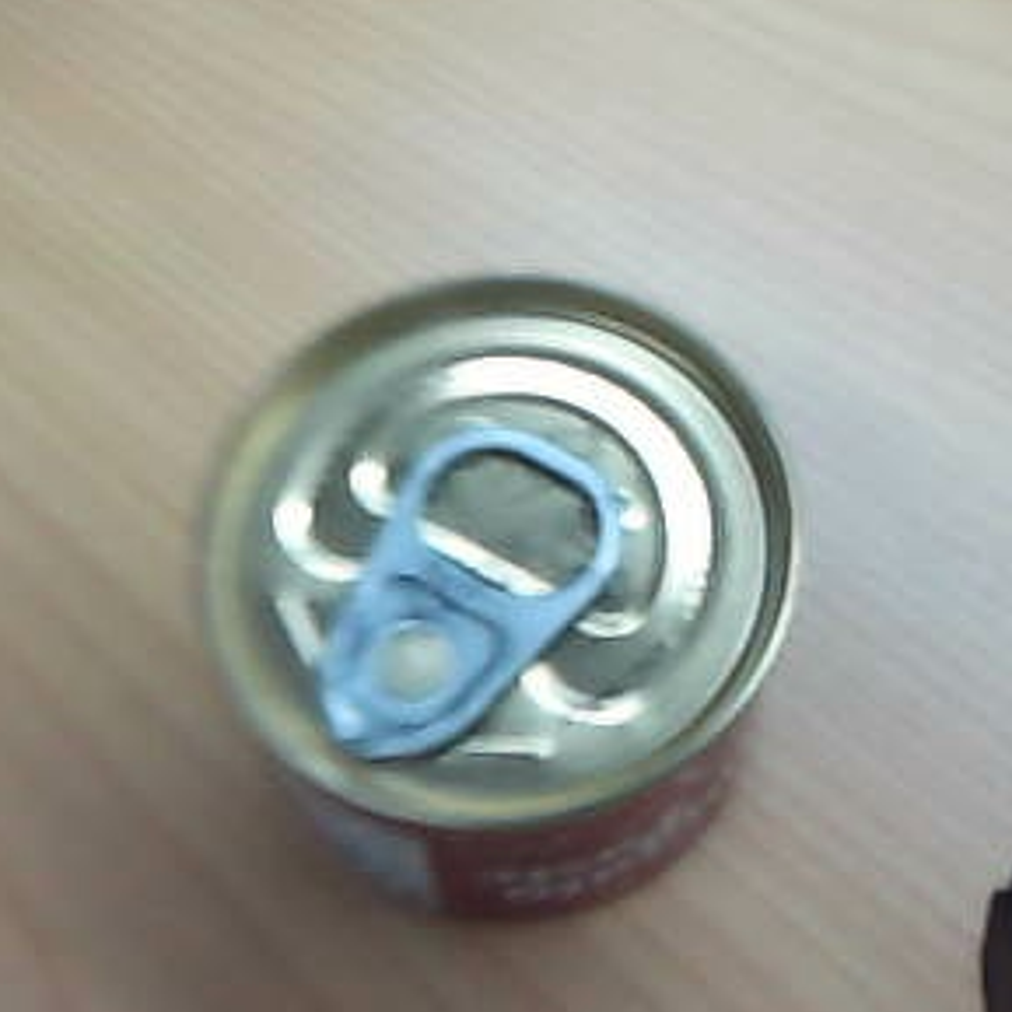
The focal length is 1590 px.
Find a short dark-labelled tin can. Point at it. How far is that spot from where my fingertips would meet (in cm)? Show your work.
Where the fingertips would meet: pixel (410, 926), depth ≈ 9.6 cm
Short dark-labelled tin can: pixel (506, 520), depth ≈ 15.0 cm
Forward = object depth - fingertip depth = 15.0 - 9.6 = 5.4 cm
Right of the fingertips ≈ 0.4 cm
Down from the fingertips ≈ -1.7 cm
Straight-line distance = √(forward² + right² + down²) = √(5.4² + 0.4² + (-1.7)²) = 5.7 cm
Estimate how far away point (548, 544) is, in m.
0.15
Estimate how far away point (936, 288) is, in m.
0.21
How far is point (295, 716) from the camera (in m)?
0.14
